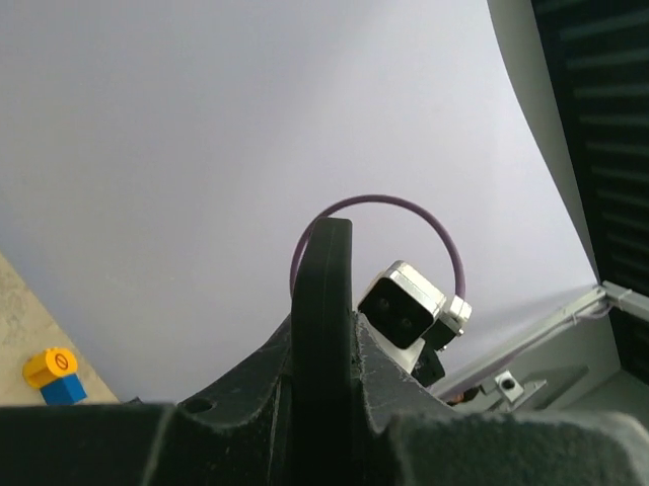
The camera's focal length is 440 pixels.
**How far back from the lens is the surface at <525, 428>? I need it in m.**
0.031 m.

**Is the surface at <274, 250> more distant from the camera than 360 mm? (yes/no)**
Yes.

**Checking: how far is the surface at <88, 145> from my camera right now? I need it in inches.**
26.7 in.

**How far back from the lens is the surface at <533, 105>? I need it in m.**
2.269 m.

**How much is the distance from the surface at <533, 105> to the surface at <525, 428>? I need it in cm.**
261.0 cm.

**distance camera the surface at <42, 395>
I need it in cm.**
58.4 cm.

